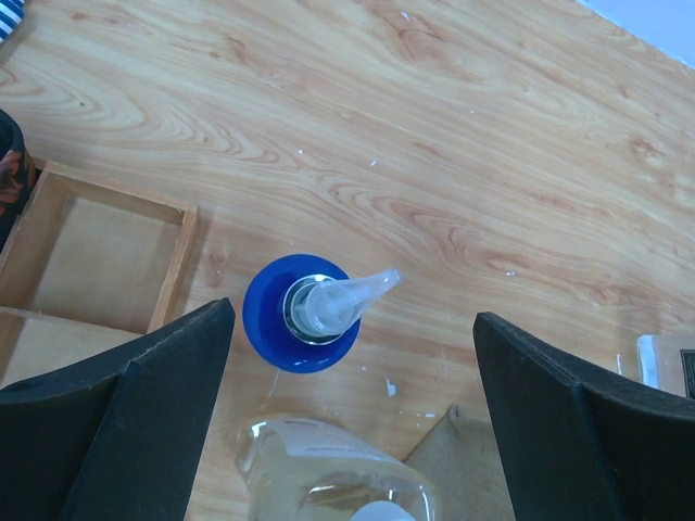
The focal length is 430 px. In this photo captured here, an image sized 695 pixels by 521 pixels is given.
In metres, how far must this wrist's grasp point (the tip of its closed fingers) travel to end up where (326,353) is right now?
0.050

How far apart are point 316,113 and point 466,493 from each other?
0.342 metres

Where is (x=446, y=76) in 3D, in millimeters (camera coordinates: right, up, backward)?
(91, 184, -413)

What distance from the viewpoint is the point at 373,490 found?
0.172 m

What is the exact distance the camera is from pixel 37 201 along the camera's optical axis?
24.4 cm

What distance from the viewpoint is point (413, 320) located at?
14.13 inches

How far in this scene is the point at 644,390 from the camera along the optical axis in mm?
82

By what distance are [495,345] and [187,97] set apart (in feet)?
1.003

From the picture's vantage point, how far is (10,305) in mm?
247

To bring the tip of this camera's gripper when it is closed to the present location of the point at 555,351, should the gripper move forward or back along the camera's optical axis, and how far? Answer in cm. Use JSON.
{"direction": "back", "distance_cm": 4.5}

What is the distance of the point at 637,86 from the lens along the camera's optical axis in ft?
1.664

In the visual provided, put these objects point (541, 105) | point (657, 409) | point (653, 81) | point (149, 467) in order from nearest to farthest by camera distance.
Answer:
point (657, 409), point (149, 467), point (541, 105), point (653, 81)

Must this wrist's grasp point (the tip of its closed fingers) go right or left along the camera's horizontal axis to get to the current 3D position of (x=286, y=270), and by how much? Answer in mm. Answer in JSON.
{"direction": "left", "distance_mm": 30}

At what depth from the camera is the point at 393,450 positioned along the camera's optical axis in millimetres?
334

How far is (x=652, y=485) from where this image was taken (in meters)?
0.061

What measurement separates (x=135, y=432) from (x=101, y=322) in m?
0.231

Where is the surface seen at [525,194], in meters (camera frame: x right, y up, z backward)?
(0.171, 0.069, -0.422)

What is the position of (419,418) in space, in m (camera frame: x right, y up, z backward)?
(0.054, -0.126, -0.346)

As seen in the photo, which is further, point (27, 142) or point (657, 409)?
point (27, 142)

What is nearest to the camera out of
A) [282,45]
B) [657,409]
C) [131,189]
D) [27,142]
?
[657,409]

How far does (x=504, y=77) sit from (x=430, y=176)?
15.2cm

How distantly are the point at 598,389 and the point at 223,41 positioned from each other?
1.210ft

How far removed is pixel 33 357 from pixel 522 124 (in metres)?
0.462

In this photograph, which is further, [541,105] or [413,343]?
[541,105]

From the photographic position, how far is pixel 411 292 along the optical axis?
14.27 inches

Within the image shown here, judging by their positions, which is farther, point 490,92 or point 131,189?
point 490,92

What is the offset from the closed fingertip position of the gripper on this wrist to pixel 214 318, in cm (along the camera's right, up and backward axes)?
(-4.3, 0.2, 1.8)
